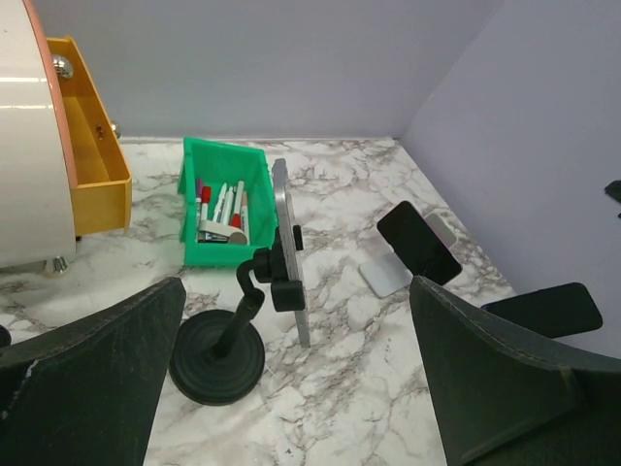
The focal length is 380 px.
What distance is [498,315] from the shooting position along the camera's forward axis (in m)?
0.581

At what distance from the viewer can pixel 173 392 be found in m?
0.409

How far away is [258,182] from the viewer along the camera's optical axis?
1.886ft

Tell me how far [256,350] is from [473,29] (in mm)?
760

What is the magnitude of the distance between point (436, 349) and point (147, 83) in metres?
0.571

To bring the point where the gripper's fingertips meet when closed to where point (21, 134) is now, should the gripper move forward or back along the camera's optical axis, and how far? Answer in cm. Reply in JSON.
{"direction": "forward", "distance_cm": 11.7}

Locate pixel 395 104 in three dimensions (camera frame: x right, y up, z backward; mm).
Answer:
(187, 305, -868)

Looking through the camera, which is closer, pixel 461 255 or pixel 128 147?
pixel 128 147

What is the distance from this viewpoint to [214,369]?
1.395 ft

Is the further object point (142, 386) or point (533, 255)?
point (533, 255)

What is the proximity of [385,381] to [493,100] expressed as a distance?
2.031ft

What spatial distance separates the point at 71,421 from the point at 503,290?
82.1 centimetres

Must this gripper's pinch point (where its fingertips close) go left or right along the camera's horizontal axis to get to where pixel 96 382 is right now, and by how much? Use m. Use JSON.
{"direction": "left", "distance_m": 0.044}

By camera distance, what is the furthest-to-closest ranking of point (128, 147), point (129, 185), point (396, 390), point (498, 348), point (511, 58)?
point (511, 58) → point (128, 147) → point (396, 390) → point (129, 185) → point (498, 348)

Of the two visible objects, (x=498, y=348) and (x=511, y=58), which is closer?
(x=498, y=348)

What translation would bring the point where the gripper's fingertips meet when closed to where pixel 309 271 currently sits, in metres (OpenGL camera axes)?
(-0.001, -0.033, -0.439)

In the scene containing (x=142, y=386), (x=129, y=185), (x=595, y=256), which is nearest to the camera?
(x=142, y=386)

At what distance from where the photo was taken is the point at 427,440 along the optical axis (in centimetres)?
50.1

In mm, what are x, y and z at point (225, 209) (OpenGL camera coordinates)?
(-134, 43, -577)

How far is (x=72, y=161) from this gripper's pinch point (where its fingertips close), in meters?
0.248

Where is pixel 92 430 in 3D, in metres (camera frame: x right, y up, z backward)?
(-0.051, -0.045, -0.087)

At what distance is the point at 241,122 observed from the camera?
692mm

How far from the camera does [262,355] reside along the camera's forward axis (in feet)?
1.519

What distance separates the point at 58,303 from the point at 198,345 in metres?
0.158

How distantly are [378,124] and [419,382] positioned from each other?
0.595m

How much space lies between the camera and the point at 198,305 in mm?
480

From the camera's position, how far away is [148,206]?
21.11 inches
